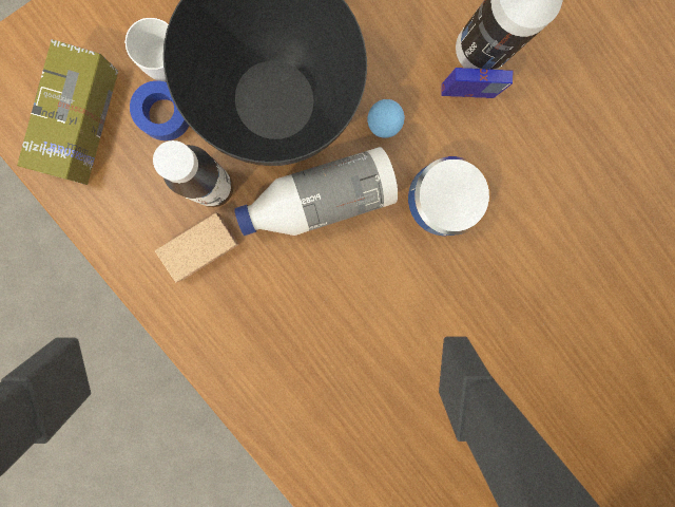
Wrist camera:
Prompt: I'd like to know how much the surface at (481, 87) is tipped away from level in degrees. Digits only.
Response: 89

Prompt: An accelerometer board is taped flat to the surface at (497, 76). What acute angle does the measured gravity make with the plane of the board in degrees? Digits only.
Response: 89

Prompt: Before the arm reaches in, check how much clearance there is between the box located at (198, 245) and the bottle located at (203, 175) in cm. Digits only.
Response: 0.8

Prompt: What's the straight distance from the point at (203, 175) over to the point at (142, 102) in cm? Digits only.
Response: 14.9

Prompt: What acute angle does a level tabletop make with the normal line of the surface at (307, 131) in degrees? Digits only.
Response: 46

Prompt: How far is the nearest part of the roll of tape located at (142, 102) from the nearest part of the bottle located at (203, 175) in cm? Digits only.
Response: 4.2

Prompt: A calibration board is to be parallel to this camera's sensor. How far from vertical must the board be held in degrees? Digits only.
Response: 85

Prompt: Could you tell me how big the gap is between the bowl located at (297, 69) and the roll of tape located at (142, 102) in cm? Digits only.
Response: 2.5

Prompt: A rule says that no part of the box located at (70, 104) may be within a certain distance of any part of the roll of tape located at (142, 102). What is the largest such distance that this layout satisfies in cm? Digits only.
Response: 2.9

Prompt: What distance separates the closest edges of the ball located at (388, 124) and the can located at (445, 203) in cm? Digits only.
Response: 4.8

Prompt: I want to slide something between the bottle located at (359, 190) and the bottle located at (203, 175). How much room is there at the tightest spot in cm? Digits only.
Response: 1.6

